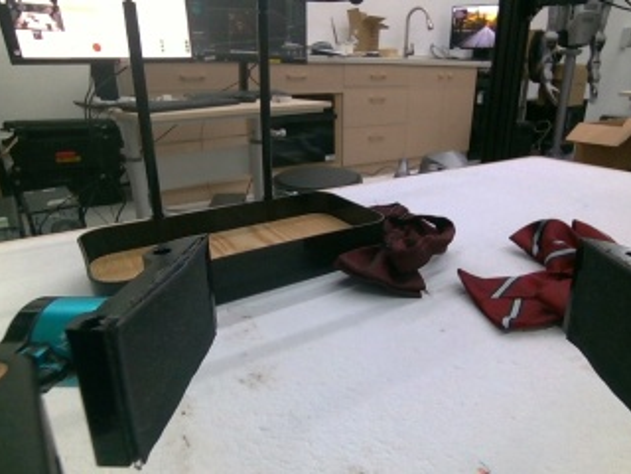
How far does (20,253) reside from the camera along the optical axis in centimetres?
34.5

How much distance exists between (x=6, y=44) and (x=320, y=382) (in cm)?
160.7

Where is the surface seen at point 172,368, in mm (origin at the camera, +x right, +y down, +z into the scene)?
(-25, 23, 78)

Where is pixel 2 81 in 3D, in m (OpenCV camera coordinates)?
(-1.726, -0.860, 2.494)

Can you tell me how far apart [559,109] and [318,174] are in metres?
2.72

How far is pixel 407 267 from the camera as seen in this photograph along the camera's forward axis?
267 mm

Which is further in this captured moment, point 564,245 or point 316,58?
point 316,58

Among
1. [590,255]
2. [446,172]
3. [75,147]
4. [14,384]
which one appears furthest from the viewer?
[75,147]

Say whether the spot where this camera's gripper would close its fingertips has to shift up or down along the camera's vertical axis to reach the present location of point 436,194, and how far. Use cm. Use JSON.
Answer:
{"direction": "up", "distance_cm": 5.7}

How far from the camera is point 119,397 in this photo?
63mm

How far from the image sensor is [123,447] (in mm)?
63

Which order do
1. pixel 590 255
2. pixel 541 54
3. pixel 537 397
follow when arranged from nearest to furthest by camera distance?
pixel 590 255 → pixel 537 397 → pixel 541 54

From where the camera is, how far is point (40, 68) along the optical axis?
252.4 cm

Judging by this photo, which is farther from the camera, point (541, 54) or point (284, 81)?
point (541, 54)

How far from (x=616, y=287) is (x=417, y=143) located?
3.50 metres

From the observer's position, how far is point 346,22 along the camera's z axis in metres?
2.96

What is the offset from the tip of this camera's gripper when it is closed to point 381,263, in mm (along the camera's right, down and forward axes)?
(25, 10, 161)

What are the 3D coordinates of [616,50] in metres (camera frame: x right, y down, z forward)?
(2.685, -1.666, 3.595)

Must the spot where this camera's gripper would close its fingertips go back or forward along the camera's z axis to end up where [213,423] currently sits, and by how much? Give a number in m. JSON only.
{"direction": "forward", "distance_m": 0.064}

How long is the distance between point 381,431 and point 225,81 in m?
2.60

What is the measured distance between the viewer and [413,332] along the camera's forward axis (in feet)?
0.76

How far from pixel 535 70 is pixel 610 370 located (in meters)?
3.85

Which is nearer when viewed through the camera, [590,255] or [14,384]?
[14,384]

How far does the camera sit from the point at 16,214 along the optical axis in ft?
4.55

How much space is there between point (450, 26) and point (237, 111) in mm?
2669

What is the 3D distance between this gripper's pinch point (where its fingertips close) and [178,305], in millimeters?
53

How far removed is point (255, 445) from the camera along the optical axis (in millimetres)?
166
